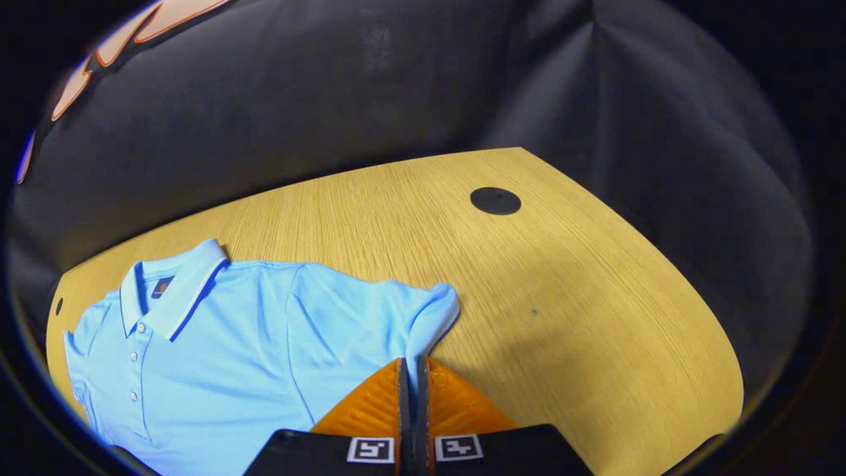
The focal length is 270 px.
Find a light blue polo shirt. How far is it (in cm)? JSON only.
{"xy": [226, 344], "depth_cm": 15.0}
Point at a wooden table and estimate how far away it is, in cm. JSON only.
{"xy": [546, 292], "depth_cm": 17.8}
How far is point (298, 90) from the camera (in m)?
0.243
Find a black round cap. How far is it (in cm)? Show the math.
Position in the image: (495, 200)
Endpoints: (469, 196), (521, 205)
Apparent size = sqrt((521 - 469)**2 + (205 - 196)**2) = 53 px
Actual size ~ 5.6 cm
Distance from the camera = focal length * actual size / apparent size = 270 * 5.6 / 53 = 28.5 cm
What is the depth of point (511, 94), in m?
0.351
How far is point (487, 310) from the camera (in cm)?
17.2
